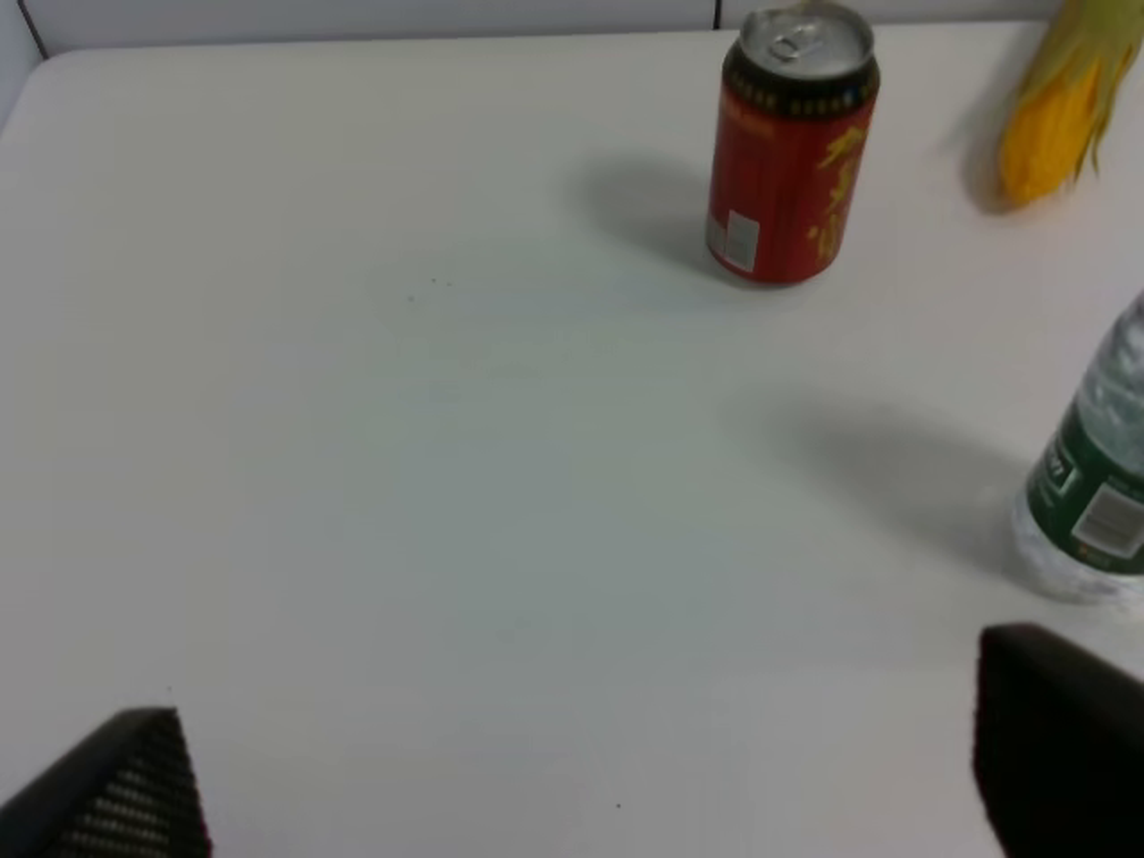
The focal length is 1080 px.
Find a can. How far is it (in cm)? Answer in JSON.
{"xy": [790, 145], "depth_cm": 43.3}
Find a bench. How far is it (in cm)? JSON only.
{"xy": [395, 449], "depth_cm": 44.0}
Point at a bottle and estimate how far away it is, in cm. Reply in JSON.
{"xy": [1094, 492], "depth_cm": 34.9}
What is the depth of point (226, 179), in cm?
54.2
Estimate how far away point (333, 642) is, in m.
0.386
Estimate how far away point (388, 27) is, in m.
0.618
